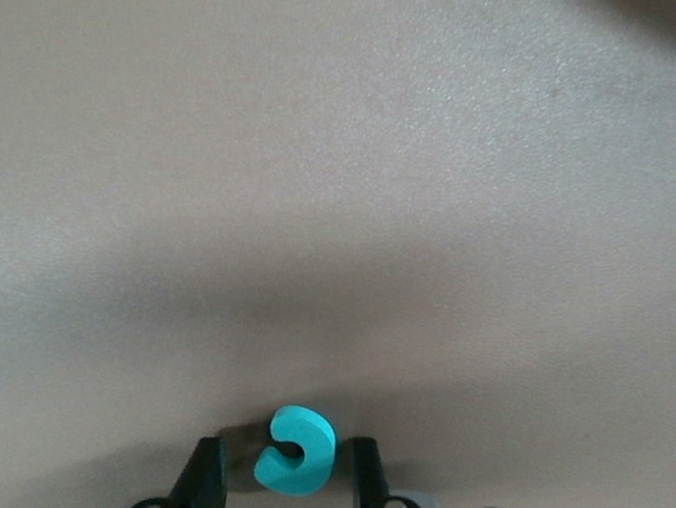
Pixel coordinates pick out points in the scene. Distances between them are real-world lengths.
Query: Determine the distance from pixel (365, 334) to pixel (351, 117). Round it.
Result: 6 cm
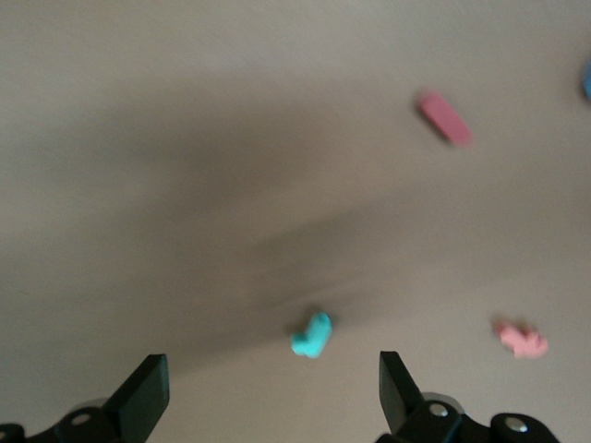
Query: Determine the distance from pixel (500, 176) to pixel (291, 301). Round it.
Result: 12 cm
